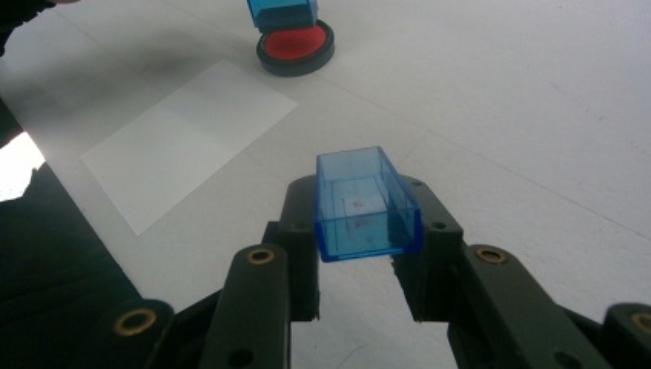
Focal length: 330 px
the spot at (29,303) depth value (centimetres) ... 18.0
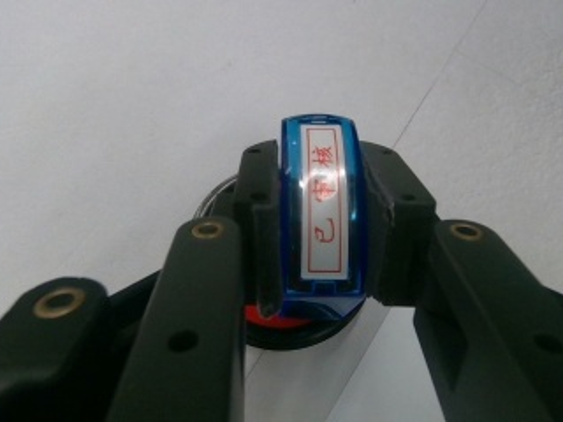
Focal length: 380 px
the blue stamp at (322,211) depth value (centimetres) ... 9.8
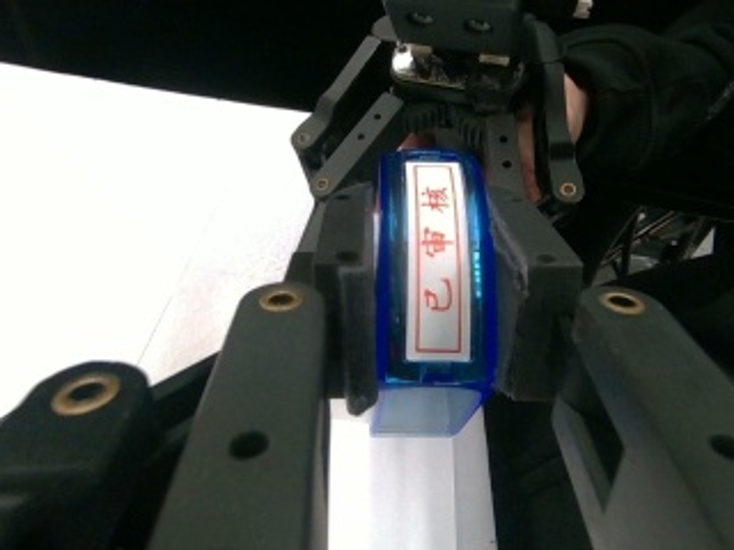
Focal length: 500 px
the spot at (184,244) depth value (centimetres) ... 36.1
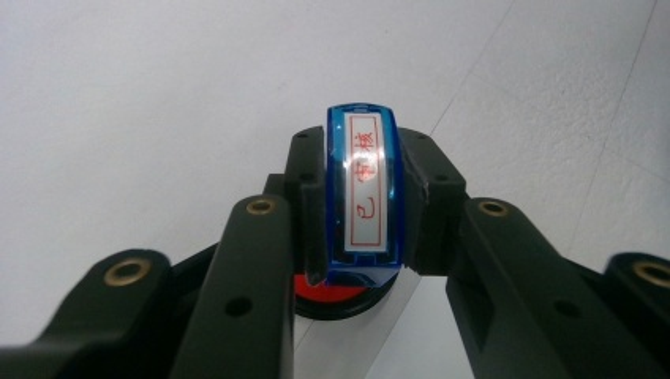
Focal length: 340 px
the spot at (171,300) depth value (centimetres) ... 6.4
